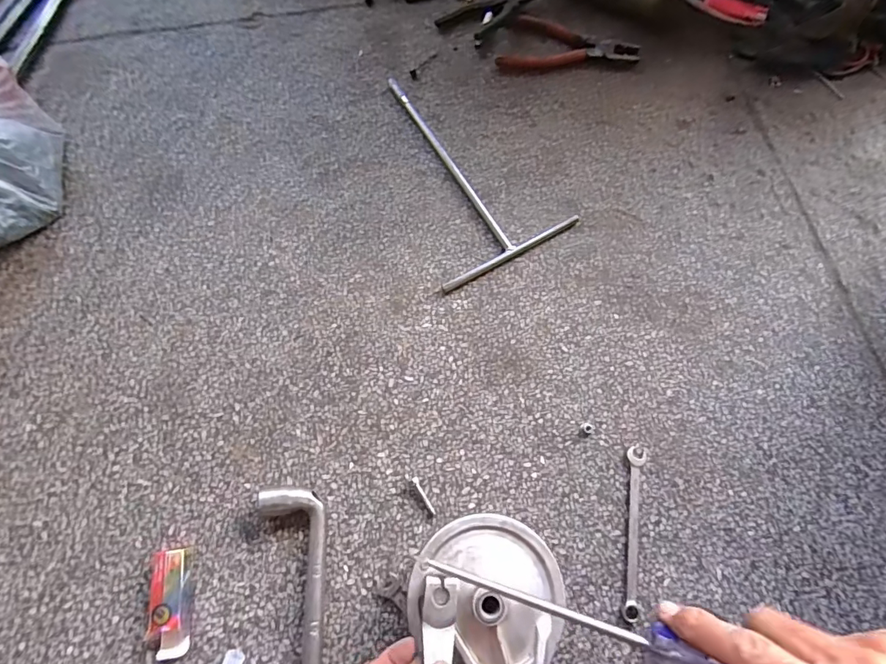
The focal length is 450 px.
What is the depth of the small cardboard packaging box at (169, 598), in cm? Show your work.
Opposite edges: (171, 549), (167, 661)
True size across the line of sight: about 9.8 cm
Size in pixels = sqrt((171 - 167)^2 + (661 - 549)^2) = 112 px
Distance = focal length * true size / size in pixels = 450 * 9.8 / 112 = 39.4 cm
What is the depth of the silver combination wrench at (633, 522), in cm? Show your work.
Opposite edges: (636, 445), (632, 624)
True size across the line of sight: about 17.4 cm
Size in pixels = sqrt((636 - 632)^2 + (624 - 445)^2) = 179 px
Distance = focal length * true size / size in pixels = 450 * 17.4 / 179 = 43.7 cm
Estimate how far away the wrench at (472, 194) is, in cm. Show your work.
Opposite edges: (391, 78), (447, 293)
True size across the line of sight: about 27.4 cm
Size in pixels = sqrt((447 - 391)^2 + (293 - 78)^2) = 222 px
Distance = focal length * true size / size in pixels = 450 * 27.4 / 222 = 55.5 cm
